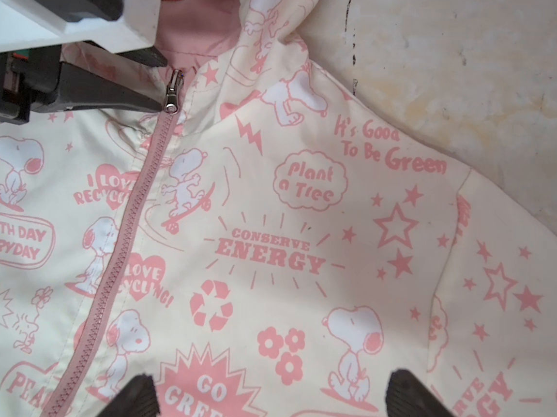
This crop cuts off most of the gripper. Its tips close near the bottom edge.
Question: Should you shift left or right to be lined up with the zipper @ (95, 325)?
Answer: left

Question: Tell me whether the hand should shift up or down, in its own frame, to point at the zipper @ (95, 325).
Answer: down

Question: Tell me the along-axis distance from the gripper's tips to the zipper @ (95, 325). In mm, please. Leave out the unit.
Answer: 99

